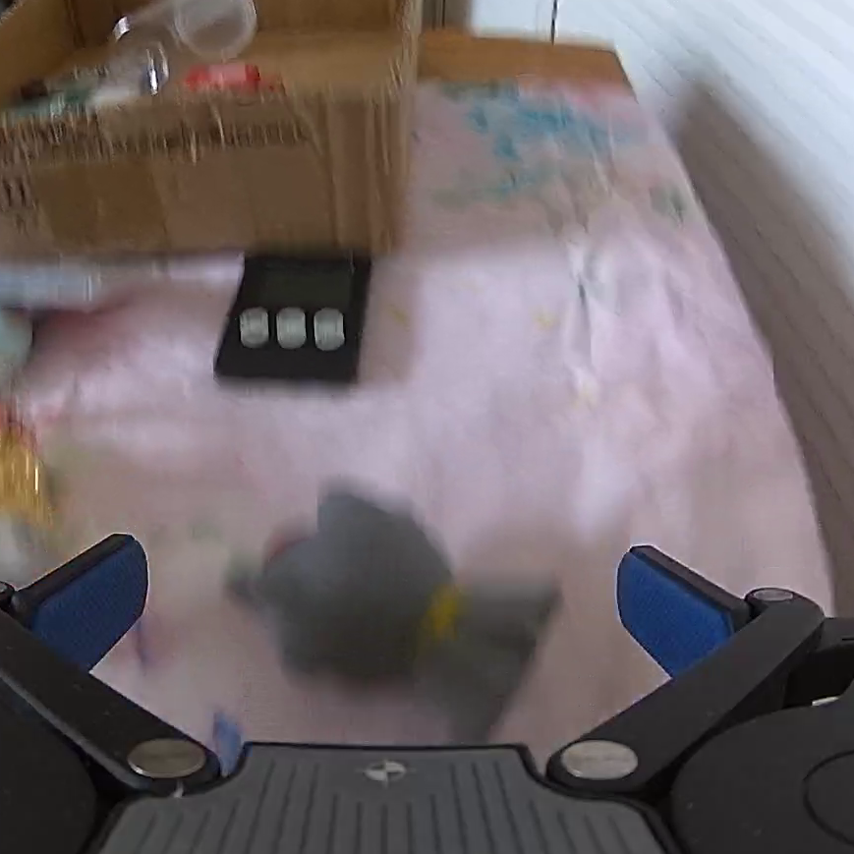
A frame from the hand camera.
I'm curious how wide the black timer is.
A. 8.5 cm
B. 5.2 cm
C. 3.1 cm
B. 5.2 cm
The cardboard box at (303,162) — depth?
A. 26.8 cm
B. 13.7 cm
A. 26.8 cm
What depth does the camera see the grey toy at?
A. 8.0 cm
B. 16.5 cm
B. 16.5 cm
